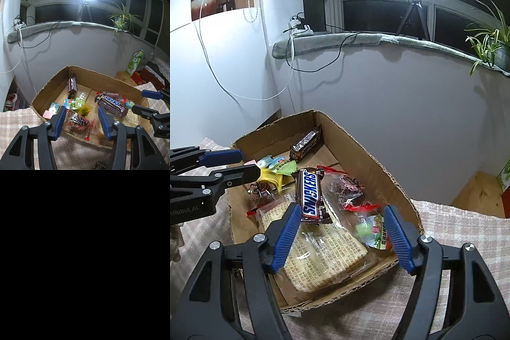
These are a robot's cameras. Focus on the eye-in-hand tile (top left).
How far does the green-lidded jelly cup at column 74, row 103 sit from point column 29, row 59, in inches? 19.1
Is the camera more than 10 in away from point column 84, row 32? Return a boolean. True
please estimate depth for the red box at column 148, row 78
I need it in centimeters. 62.2
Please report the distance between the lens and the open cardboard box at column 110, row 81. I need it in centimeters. 22.6
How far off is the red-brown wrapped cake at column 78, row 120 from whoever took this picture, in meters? 0.147
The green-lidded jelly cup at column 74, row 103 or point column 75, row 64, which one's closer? green-lidded jelly cup at column 74, row 103
